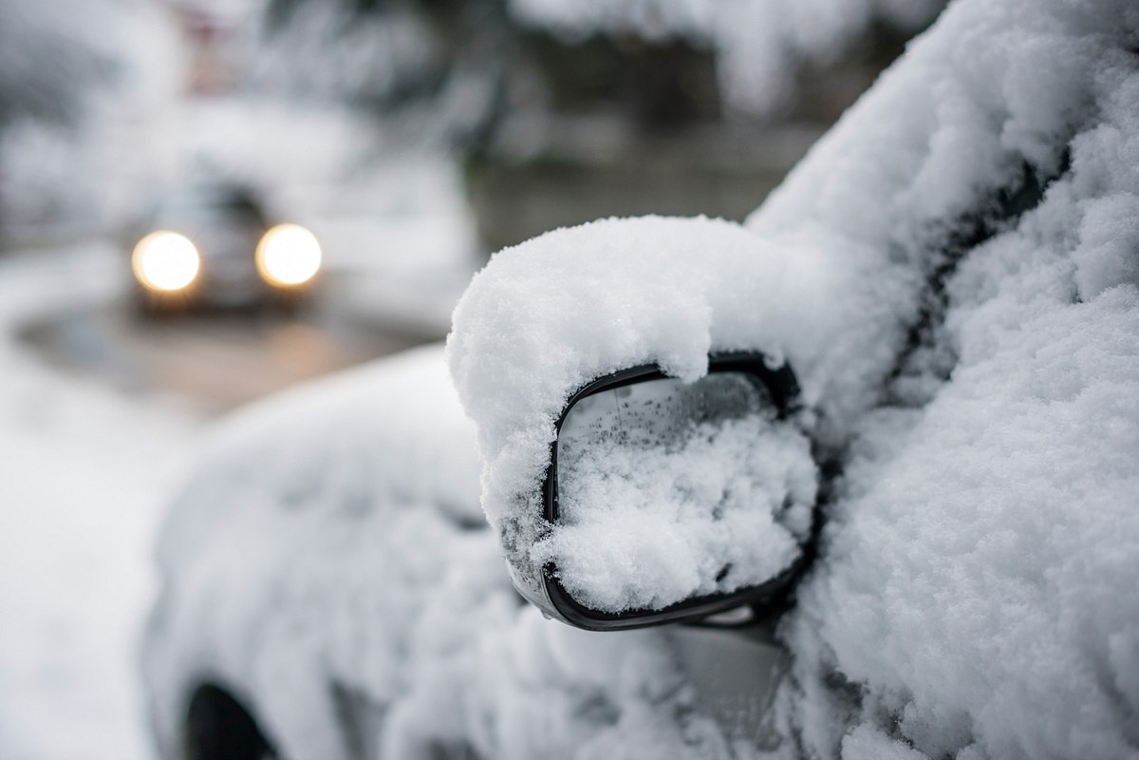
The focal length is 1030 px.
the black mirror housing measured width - 181 mm
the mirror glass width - 169 mm
